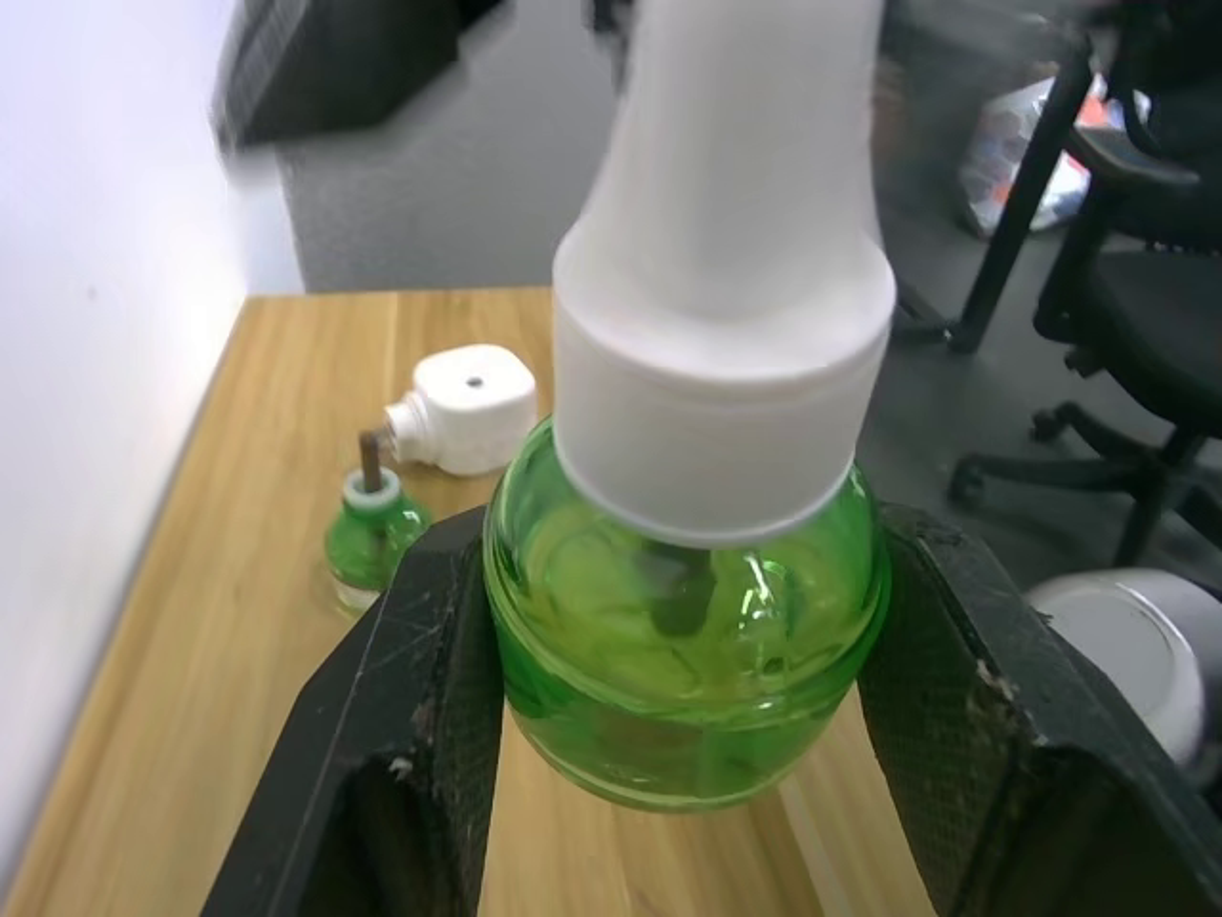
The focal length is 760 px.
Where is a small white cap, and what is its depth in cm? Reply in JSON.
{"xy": [728, 285], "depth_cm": 5.5}
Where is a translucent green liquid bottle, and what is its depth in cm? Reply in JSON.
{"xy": [676, 677], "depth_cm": 6.8}
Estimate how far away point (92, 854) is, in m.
0.23
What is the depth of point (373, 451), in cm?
26.5
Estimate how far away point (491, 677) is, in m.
0.07
